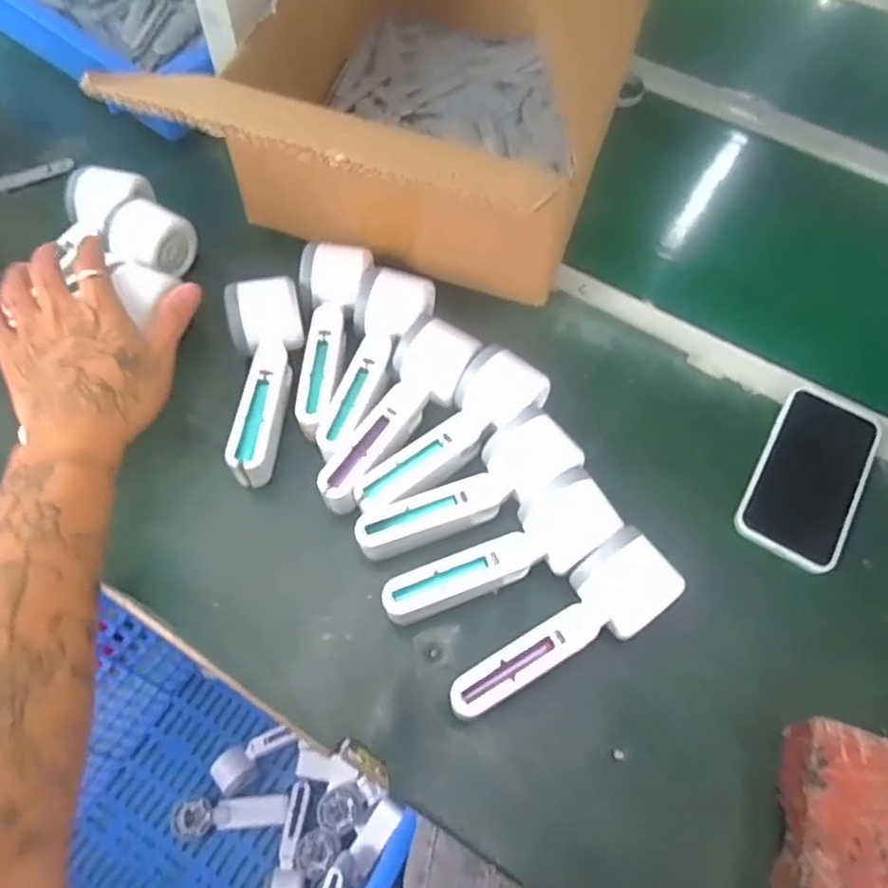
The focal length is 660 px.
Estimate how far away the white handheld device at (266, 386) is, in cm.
49.7
